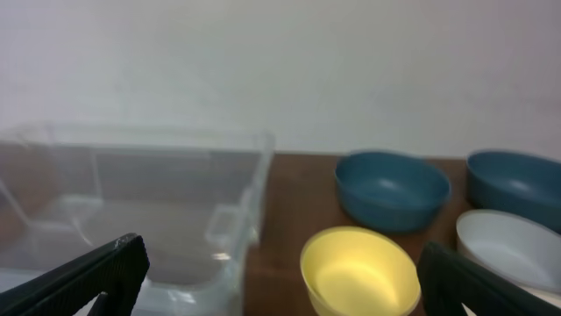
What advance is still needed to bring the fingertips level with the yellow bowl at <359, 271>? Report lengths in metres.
Estimated 0.181 m.
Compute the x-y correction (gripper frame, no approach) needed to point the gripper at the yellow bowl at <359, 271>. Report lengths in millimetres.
To line the gripper up with the yellow bowl at <359, 271> in its own frame, it should move 97 mm to the right and 195 mm down.
